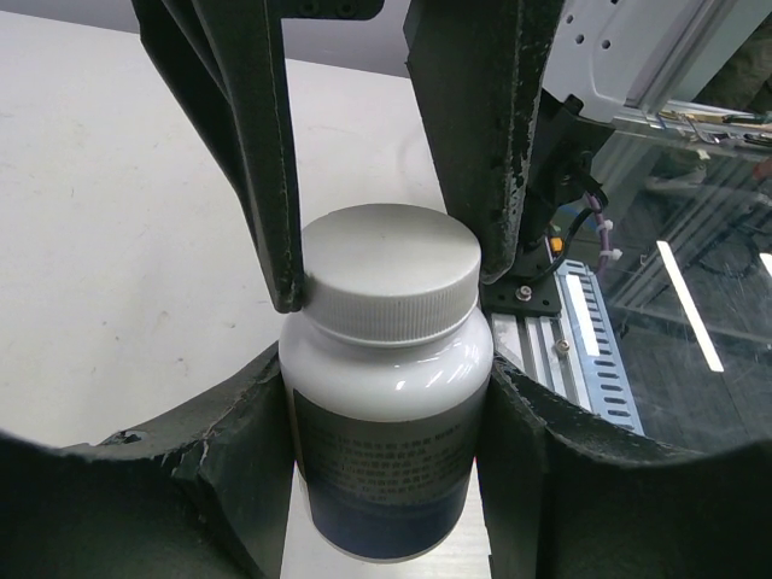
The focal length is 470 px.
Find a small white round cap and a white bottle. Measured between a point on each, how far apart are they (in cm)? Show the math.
Small white round cap: at (392, 270), depth ≈ 9.0 cm
White bottle: at (387, 349), depth ≈ 9.0 cm
Offset in the image plane ≈ 1.5 cm
Depth offset = 9.0 - 9.0 = 0.0 cm
Straight-line distance = √(offset in the image plane² + depth offset²) = √(1.5² + 0.0²) = 1.5 cm
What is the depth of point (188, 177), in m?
0.433
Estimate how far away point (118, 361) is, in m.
0.318
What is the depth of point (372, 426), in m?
0.095
